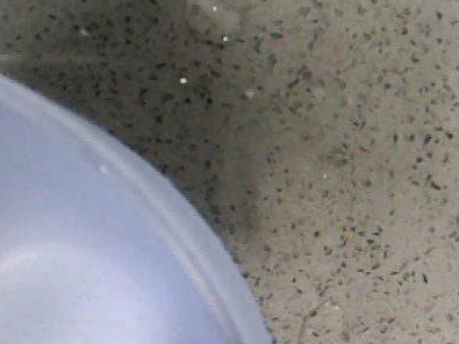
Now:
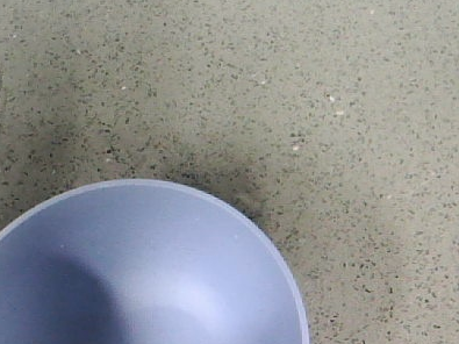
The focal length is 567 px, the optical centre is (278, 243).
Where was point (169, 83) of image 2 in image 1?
out of view
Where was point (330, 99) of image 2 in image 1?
out of view
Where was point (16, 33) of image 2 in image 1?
out of view
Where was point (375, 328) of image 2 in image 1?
[447, 253]
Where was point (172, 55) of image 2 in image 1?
out of view
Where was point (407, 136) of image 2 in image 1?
out of view
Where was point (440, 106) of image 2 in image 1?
out of view
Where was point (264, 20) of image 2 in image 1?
out of view
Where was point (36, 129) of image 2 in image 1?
out of view
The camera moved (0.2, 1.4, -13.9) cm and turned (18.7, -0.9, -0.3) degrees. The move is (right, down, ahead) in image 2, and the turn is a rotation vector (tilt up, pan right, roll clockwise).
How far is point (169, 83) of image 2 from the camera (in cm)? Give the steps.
In image 1: out of view, so can't triangulate
Depth ~ 34.8 cm
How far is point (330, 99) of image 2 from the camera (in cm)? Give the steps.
In image 1: out of view, so can't triangulate
Depth ~ 34.8 cm
